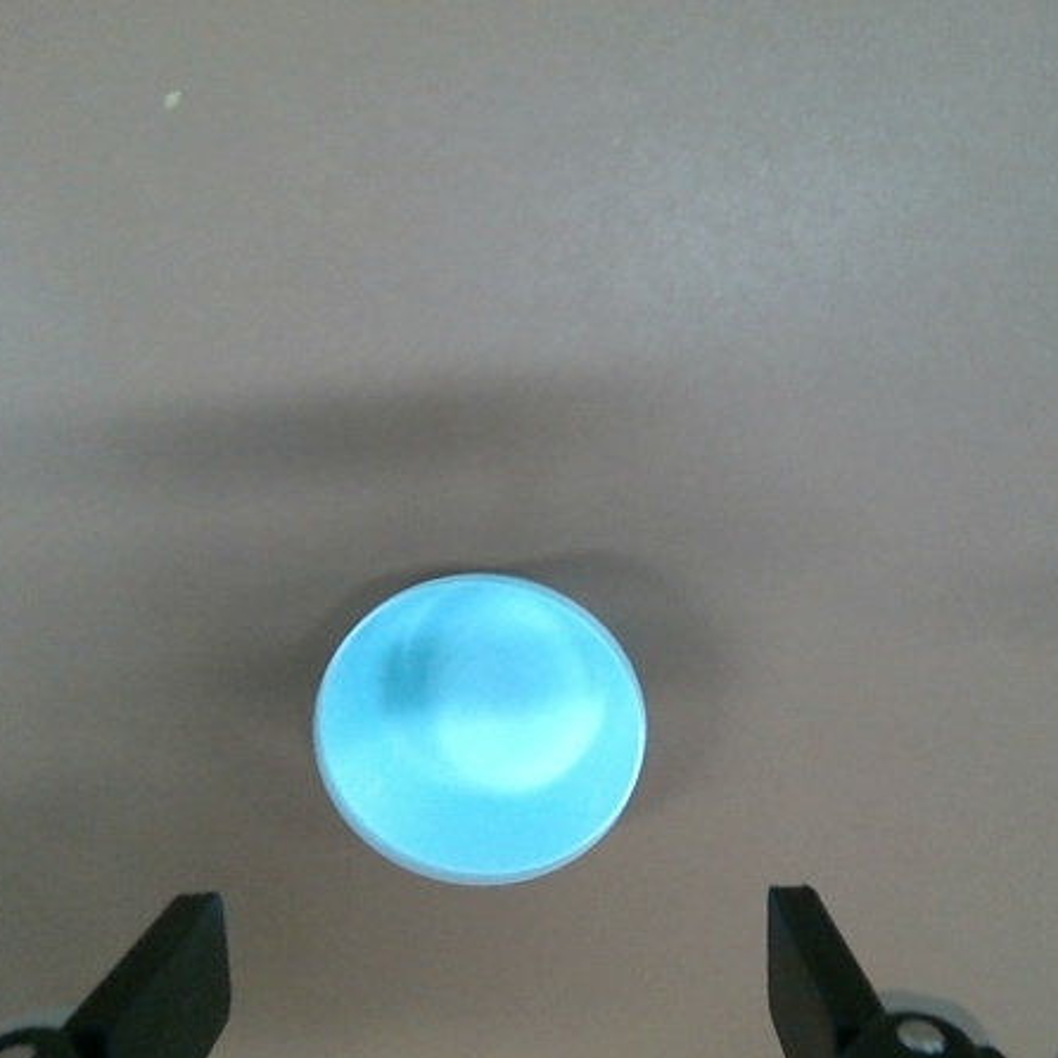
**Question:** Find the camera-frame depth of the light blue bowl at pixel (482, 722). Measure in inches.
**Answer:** 14.7 in.

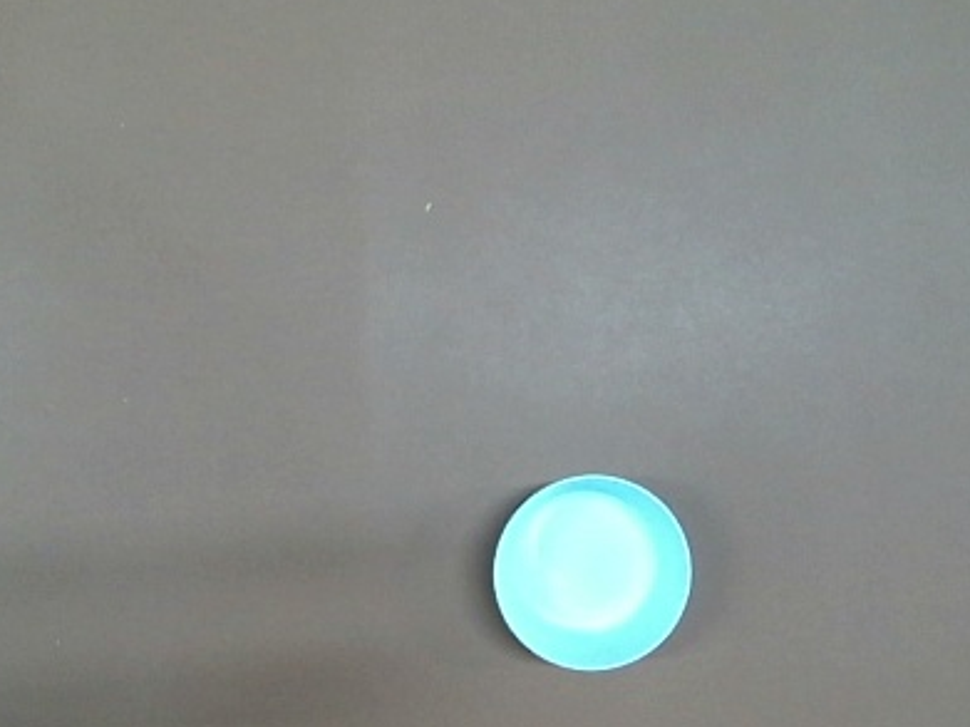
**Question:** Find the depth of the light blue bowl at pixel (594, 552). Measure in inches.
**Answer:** 24.0 in.

